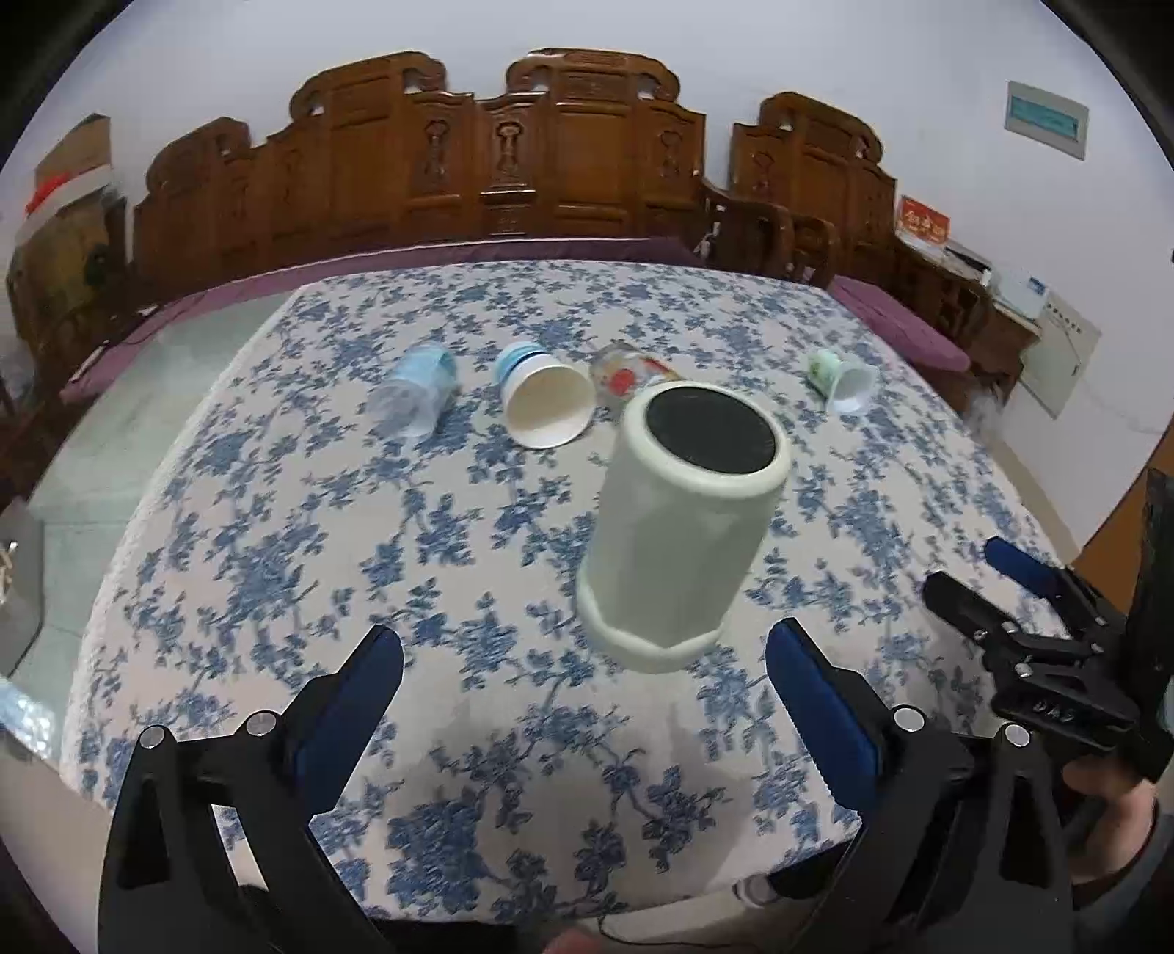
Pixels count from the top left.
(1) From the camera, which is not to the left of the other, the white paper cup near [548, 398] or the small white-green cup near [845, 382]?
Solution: The small white-green cup.
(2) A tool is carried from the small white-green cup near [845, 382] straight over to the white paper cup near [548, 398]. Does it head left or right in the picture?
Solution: Left.
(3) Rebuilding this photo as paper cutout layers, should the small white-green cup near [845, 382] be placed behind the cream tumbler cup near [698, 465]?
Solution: Yes.
